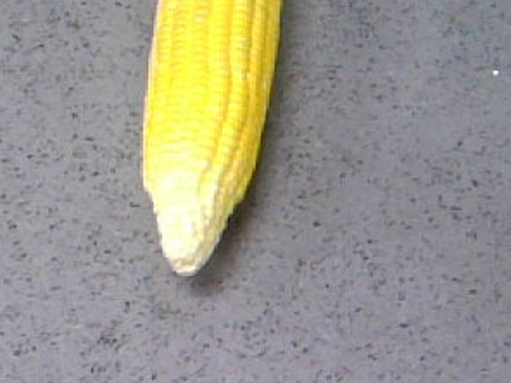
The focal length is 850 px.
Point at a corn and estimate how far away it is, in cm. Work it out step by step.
Pixel: (214, 38)
Edge pixels: (149, 89), (267, 105)
Size in pixels = √((267 − 149)² + (105 − 89)²) = 119 px
Real size ≈ 4.4 cm
Depth = focal length × real size ÷ size in pixels = 850 × 4.4 ÷ 119 = 31.4 cm
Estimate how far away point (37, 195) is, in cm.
32.9
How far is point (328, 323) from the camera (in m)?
0.301
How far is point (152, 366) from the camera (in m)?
0.291
